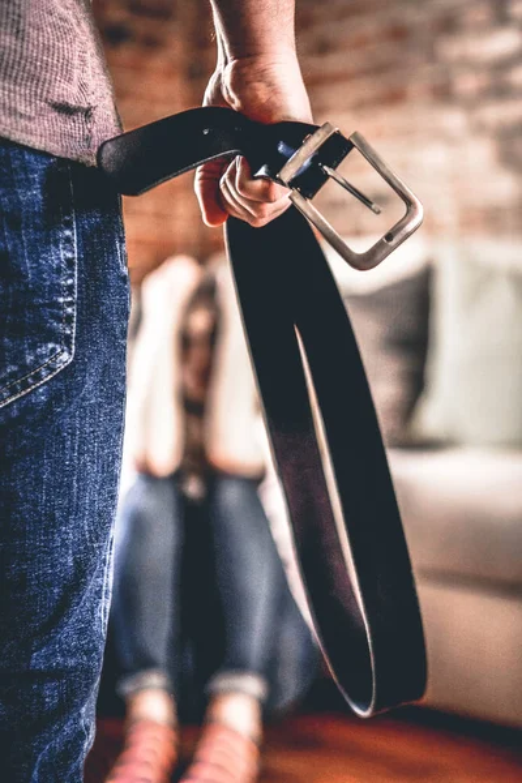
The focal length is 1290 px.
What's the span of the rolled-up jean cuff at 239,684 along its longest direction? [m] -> A ruler laid along the rolled-up jean cuff at 239,684 would read about 0.11 metres.
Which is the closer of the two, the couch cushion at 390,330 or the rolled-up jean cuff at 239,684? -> When the couch cushion at 390,330 and the rolled-up jean cuff at 239,684 are compared by distance to the camera, the closer is the rolled-up jean cuff.
